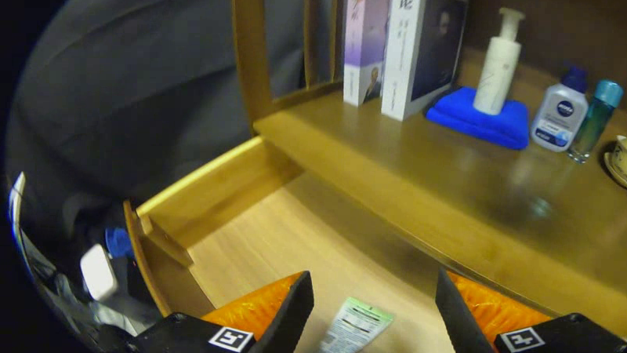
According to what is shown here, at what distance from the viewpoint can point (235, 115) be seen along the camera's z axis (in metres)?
0.864

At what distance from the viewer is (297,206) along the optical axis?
35.7 centimetres

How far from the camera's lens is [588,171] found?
185mm

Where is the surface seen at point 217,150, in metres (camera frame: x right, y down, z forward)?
(-0.378, -0.112, 0.947)

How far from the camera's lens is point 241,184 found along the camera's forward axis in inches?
13.46

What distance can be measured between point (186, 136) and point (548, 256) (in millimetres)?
1036

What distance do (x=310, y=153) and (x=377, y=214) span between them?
112 mm

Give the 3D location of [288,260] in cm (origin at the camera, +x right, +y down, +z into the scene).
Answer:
(-3.4, 11.3, 29.1)

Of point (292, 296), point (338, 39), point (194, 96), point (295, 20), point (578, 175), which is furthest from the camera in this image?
point (194, 96)

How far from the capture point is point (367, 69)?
30.4 cm

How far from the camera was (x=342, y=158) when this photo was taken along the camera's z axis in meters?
0.264

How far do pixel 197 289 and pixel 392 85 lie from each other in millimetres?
367

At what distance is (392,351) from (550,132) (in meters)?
0.354

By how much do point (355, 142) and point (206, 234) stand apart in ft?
0.810

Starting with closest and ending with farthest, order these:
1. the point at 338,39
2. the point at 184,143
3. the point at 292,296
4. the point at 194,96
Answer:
1. the point at 292,296
2. the point at 338,39
3. the point at 194,96
4. the point at 184,143

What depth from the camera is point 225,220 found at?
0.346 metres

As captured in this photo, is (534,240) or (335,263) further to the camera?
(335,263)

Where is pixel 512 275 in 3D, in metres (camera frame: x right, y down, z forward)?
(0.136, 0.085, 0.130)

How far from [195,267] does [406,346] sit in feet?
0.892

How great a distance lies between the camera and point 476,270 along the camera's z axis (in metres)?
0.143

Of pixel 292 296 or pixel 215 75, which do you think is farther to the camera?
pixel 215 75

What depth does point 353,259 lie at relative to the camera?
281 mm

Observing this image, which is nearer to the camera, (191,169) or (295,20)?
(295,20)
